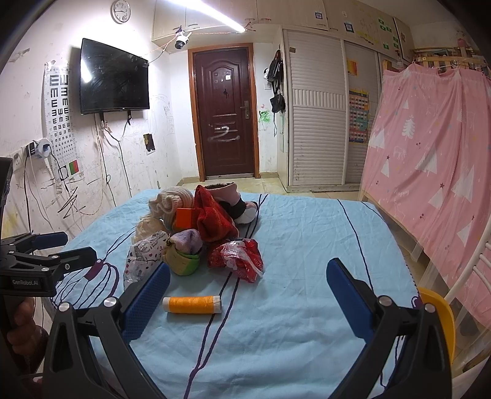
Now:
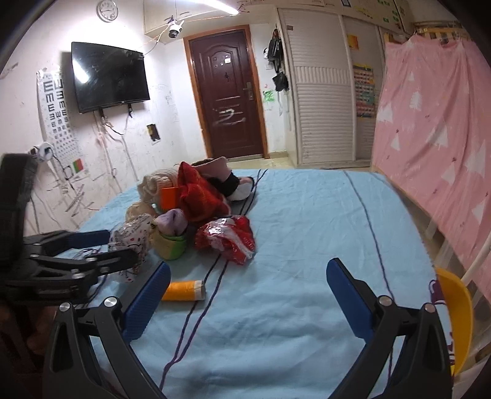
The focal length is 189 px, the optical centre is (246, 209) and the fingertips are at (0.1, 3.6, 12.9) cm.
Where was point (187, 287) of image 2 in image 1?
[207, 301]
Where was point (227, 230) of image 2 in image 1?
[241, 251]
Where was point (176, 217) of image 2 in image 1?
[193, 237]
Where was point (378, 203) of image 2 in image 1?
[368, 230]
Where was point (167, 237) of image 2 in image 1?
[184, 254]
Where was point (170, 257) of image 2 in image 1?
[184, 273]
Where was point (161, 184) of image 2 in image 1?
[176, 203]
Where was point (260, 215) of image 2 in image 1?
[264, 238]
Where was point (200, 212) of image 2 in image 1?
[215, 234]
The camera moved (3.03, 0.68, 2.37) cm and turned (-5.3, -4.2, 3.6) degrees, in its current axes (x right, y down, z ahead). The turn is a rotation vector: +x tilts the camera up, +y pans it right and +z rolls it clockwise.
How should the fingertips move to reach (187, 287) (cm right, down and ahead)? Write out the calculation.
Same point in image 1: (207, 301)
Lens distortion: large, but it mostly cancels out here
Corrected for the turn = (207, 301) rotated by (5.3, 4.2, -3.6) degrees = (227, 281)
Parallax in x = 227 - 187 = 40 px
Pixels from centre = 227 - 246 = -19 px
Depth = (focal length × move right - pixels from centre × move ahead) / parallax = (189 × 3.03 - (-19) × 2.37) / 40 = (572.67 - (-45.03)) / 40 = 617.7 / 40 = 15.4 cm
Right of the camera ≈ -5.3 cm
Down from the camera ≈ 7.0 cm
Offset = (right, down, depth) - fingertips = (-5.3, 7.0, 15.4) - (0.1, 3.6, 12.9) = (-5.4, 3.4, 2.5) cm
Between the fingers? no
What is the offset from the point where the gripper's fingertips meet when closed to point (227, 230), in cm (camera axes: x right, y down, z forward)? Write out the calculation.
Same point in image 1: (241, 251)
Lens distortion: small
Corrected for the turn = (241, 251) rotated by (5.3, 4.2, -3.6) degrees = (257, 233)
Parallax in x = 257 - 227 = 30 px
Pixels from centre = 257 - 246 = 11 px
Depth = (focal length × move right - pixels from centre × move ahead) / parallax = (189 × 3.03 - 11 × 2.37) / 30 = (572.67 - 26.07) / 30 = 546.6 / 30 = 18.2 cm
Right of the camera = (x - centre x) × depth / focal length = (227 - 246) × 18.2 / 189 = -1.8 cm
Down from the camera = (y - centre y) × depth / focal length = (230 - 209) × 18.2 / 189 = 2.0 cm
Offset = (right, down, depth) - fingertips = (-1.8, 2.0, 18.2) - (0.1, 3.6, 12.9) = (-1.9, -1.6, 5.3) cm
Between the fingers? no
